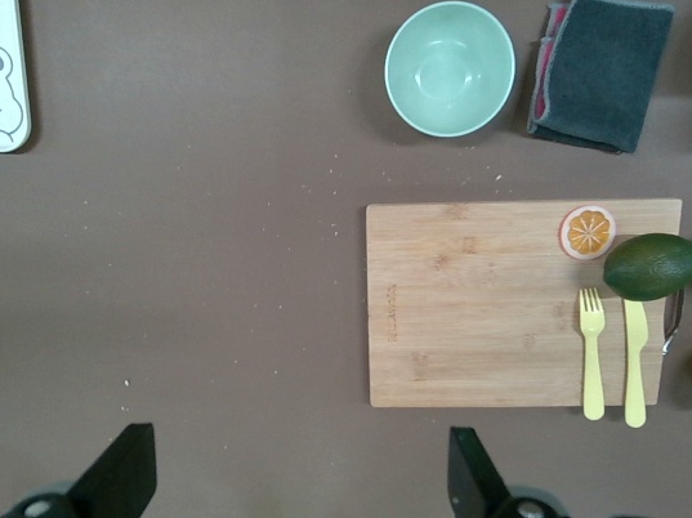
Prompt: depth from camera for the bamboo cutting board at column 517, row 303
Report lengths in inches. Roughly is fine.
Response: Measured from the camera, the bamboo cutting board at column 517, row 303 is 22in away.

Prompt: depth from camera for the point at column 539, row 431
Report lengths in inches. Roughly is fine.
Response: Measured from the camera, the point at column 539, row 431 is 24in away.

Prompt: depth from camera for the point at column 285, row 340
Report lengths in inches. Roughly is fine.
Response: Measured from the camera, the point at column 285, row 340 is 23in away.

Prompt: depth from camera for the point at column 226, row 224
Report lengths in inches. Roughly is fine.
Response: Measured from the camera, the point at column 226, row 224 is 22in away.

